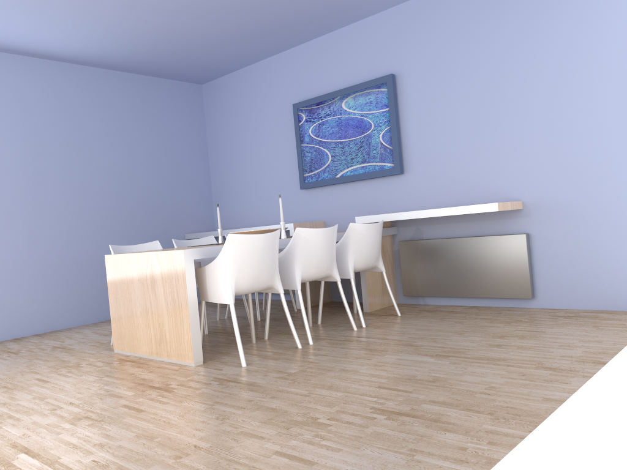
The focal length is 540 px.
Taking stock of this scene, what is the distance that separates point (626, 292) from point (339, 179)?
8.72 feet

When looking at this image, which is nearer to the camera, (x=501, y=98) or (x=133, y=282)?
(x=133, y=282)

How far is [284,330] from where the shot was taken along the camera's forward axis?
4234 mm

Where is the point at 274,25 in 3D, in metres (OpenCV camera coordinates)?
(-0.37, -1.96, 5.08)

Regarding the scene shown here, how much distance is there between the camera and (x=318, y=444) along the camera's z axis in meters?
1.96

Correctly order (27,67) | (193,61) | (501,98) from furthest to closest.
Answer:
(193,61) > (27,67) > (501,98)

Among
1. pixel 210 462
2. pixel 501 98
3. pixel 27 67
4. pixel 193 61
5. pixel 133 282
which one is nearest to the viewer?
pixel 210 462

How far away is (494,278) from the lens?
4.36m

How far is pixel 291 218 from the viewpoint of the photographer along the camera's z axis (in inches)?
234

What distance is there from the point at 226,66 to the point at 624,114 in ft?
13.5

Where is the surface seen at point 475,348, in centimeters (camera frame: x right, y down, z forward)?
(94, 66, 314)

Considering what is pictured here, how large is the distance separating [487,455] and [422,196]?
10.8ft

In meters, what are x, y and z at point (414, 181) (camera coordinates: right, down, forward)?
(0.90, -0.48, 4.88)

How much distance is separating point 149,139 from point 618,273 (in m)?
4.89

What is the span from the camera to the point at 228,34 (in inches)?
205

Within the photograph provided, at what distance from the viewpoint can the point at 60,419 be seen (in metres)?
2.52

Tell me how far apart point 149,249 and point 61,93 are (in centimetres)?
220

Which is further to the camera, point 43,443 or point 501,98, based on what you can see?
point 501,98

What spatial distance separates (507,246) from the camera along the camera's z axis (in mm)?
4267

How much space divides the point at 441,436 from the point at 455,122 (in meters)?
3.21

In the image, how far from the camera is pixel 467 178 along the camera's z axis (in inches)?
179

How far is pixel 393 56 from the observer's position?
16.2ft

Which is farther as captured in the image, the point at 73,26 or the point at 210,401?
the point at 73,26
